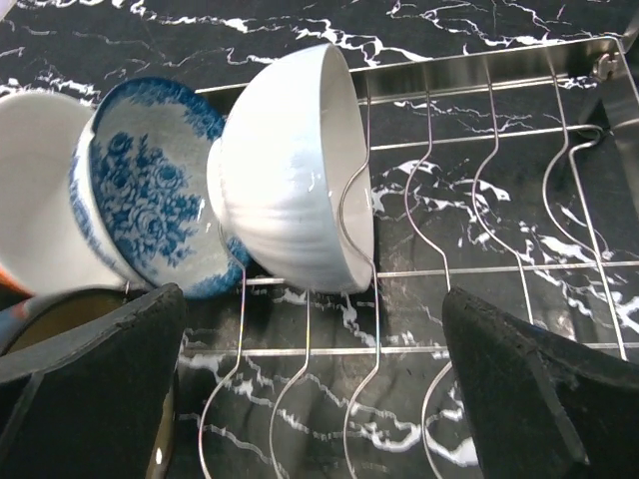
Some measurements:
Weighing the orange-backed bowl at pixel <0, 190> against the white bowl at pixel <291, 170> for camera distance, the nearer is the white bowl.
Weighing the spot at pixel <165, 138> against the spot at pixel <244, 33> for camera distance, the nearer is the spot at pixel <165, 138>.
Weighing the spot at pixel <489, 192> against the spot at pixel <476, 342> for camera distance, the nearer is the spot at pixel <476, 342>.
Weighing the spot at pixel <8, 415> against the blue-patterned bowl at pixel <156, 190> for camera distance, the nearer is the spot at pixel <8, 415>.
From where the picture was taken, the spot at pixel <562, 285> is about 0.260m away.
